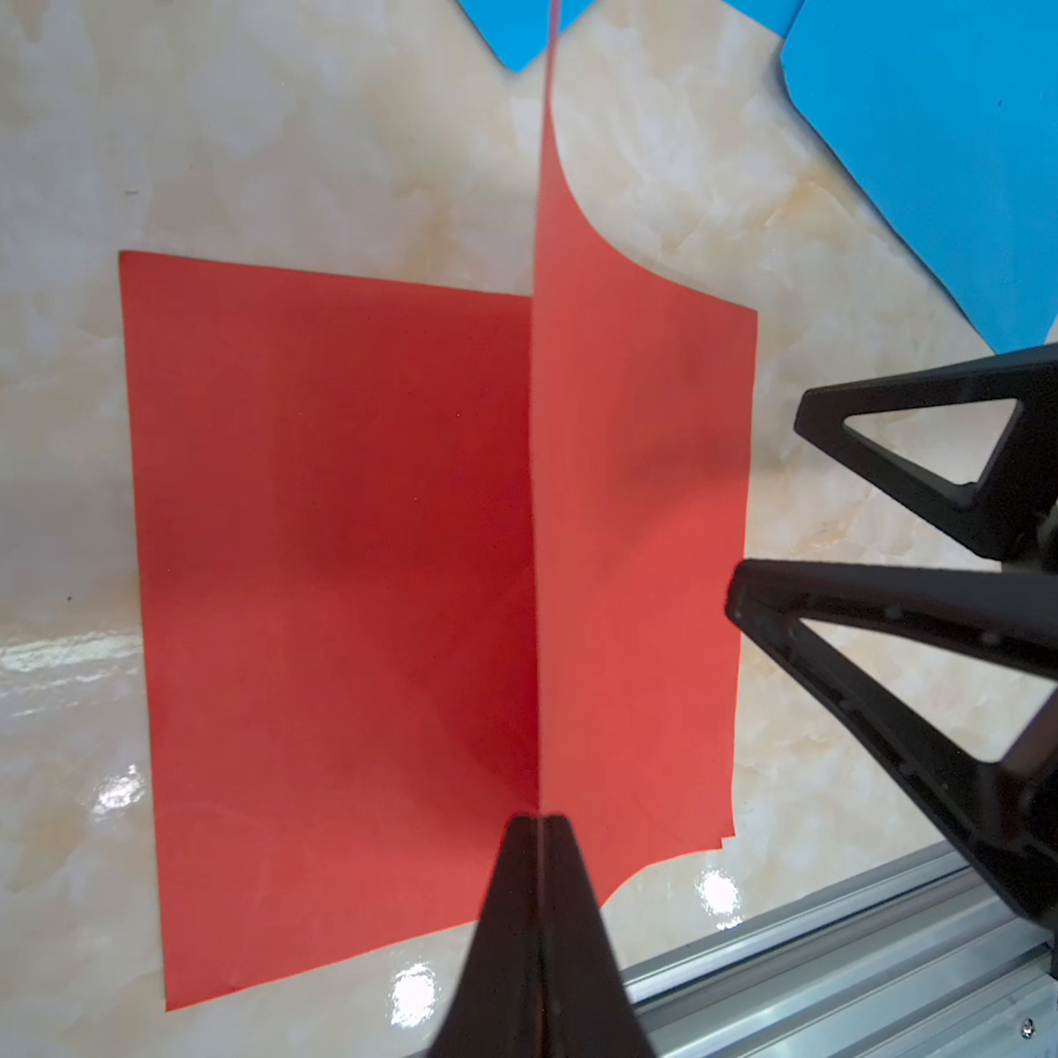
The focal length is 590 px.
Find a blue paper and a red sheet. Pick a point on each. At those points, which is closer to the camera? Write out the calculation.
Blue paper: pixel (975, 108), depth ≈ 25.1 cm
Red sheet: pixel (352, 512), depth ≈ 17.1 cm
Compare the depths: 17.1 < 25.1
Answer: red sheet
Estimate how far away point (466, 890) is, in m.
0.196
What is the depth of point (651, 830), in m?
0.224
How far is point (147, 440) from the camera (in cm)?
15.1
